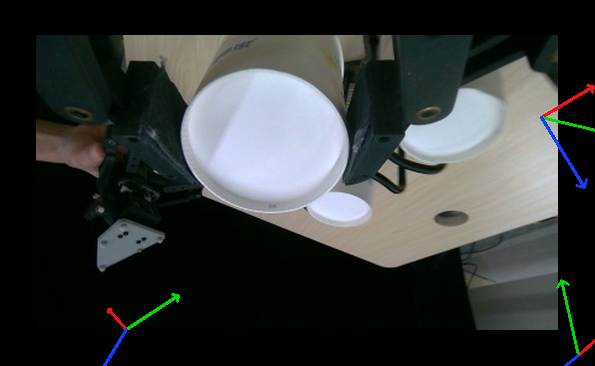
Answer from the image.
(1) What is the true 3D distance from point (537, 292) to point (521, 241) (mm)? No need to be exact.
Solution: 310
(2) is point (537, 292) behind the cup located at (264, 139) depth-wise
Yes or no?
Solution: Yes.
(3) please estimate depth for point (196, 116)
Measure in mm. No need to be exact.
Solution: 78
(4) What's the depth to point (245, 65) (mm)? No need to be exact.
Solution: 69
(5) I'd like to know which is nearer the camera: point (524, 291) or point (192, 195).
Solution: point (192, 195)
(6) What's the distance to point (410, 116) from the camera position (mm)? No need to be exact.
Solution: 68
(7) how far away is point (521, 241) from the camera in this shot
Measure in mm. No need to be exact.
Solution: 1543
